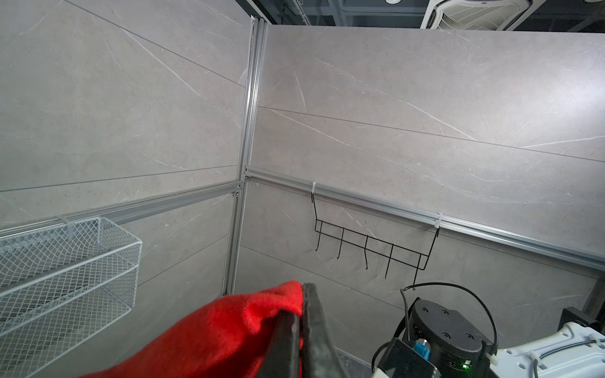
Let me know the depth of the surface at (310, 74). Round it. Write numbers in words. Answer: Sixty-seven centimetres.
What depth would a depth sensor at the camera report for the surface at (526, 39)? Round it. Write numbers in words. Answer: Fifty centimetres.
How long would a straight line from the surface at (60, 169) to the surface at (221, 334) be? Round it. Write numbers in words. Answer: Forty-four centimetres.
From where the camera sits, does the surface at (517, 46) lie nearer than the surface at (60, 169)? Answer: No.
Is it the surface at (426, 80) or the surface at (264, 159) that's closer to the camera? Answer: The surface at (426, 80).
